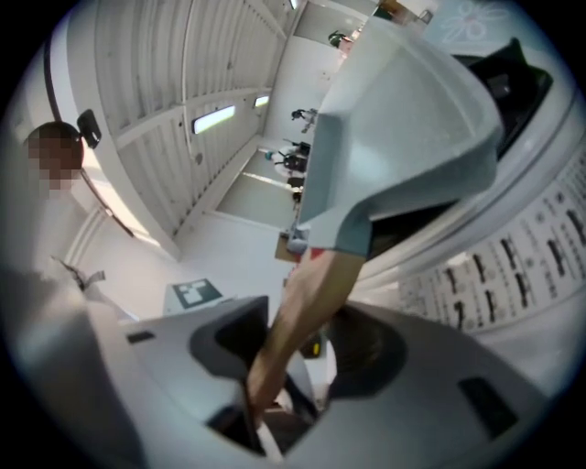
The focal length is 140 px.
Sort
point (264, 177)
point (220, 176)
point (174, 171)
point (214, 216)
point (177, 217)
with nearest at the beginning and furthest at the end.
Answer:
point (174, 171) < point (177, 217) < point (214, 216) < point (220, 176) < point (264, 177)

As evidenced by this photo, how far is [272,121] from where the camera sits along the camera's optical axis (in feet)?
14.607

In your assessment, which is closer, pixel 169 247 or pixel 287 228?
pixel 169 247

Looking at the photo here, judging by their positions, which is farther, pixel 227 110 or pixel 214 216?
pixel 214 216

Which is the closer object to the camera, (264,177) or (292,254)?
(292,254)

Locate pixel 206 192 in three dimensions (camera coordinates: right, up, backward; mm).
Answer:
(-2114, 879, -2822)

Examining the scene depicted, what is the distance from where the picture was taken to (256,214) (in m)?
3.255

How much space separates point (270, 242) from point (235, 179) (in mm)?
2287

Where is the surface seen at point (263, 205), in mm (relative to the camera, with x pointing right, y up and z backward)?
(-869, 641, -3469)

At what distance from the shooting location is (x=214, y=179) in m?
3.095

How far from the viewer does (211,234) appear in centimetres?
248.9

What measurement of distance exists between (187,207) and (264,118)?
4536mm

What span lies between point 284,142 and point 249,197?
3267 millimetres

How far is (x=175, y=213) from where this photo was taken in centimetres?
196.1

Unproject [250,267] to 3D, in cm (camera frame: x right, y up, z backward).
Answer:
(-86.9, -68.8, -245.3)

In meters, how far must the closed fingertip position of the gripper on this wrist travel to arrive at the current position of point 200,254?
2.808

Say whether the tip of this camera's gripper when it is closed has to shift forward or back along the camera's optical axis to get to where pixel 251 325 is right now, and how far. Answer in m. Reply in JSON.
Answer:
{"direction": "back", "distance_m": 0.046}

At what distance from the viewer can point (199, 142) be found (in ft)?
6.391

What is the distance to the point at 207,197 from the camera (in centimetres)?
277.2

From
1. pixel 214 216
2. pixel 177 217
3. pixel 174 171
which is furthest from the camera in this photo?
pixel 214 216

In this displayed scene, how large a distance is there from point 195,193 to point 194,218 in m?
0.523

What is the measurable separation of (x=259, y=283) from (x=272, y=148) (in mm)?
4762

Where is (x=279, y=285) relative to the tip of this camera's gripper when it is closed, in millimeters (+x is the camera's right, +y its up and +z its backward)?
(-312, -977, -2348)

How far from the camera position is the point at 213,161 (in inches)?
108.25

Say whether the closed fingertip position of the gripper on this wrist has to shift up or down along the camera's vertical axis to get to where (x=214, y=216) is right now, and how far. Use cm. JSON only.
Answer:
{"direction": "up", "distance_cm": 34.8}

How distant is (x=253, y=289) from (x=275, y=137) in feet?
18.469

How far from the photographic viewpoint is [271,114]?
4250 mm
